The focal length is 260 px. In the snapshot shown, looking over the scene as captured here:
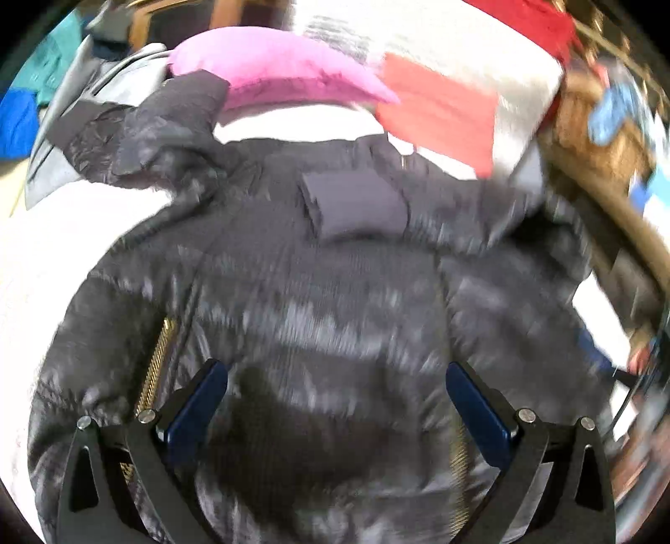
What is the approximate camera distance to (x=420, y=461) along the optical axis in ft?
0.360

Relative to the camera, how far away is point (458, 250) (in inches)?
9.65

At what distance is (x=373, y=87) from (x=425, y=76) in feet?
1.412

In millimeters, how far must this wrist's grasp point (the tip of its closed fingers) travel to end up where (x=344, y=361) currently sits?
14

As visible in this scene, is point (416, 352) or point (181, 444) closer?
point (181, 444)

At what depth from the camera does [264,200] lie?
220mm

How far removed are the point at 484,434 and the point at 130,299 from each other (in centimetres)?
18.7

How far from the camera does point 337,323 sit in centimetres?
15.7

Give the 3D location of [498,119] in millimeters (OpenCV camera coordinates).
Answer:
(612, -631, 670)

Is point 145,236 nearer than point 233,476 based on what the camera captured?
No

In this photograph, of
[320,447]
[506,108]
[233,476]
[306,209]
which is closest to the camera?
[233,476]

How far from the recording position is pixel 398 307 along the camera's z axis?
0.584ft

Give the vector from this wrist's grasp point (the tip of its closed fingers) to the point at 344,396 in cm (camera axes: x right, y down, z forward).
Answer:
(0.5, 2.2, -0.2)

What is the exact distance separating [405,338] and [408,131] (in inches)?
27.22

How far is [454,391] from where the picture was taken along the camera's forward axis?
9.7 centimetres

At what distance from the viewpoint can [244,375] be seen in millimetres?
123

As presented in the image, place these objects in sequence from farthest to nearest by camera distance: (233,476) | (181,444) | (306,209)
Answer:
1. (306,209)
2. (233,476)
3. (181,444)

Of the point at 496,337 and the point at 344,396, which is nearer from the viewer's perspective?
the point at 344,396

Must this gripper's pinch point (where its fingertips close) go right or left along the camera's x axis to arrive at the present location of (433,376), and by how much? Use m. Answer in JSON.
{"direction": "right", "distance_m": 0.063}

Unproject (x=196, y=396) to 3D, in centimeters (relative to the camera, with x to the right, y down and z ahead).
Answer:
(-4.9, 3.9, 7.7)

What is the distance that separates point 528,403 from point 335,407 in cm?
15.0

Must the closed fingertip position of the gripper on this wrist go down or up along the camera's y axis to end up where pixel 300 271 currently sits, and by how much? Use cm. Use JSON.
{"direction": "up", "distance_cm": 4.6}

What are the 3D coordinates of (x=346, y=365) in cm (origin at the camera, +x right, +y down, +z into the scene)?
(0.7, 4.4, 14.1)

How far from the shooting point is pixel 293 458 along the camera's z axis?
10.1cm

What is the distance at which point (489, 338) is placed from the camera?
0.176m

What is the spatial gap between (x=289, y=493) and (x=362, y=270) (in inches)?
6.11
